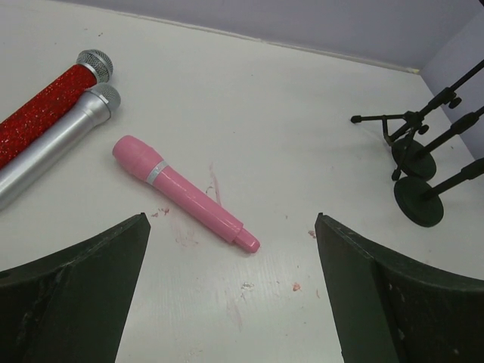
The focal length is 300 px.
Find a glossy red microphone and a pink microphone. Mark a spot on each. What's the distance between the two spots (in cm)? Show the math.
Glossy red microphone: at (51, 103), depth ≈ 38.0 cm
Pink microphone: at (138, 158), depth ≈ 38.4 cm
Offset in the image plane ≈ 13.4 cm
Depth offset = 38.4 − 38.0 = 0.4 cm
Total distance = √(offset in the image plane² + depth offset²) = √(13.4² + 0.4²) = 13.4 cm
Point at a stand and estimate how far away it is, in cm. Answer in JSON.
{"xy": [419, 200], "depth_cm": 57.6}
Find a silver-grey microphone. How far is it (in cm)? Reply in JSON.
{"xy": [100, 101], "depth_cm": 40.5}
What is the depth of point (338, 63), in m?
0.762
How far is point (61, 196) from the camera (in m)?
0.368
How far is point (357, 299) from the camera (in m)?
0.096
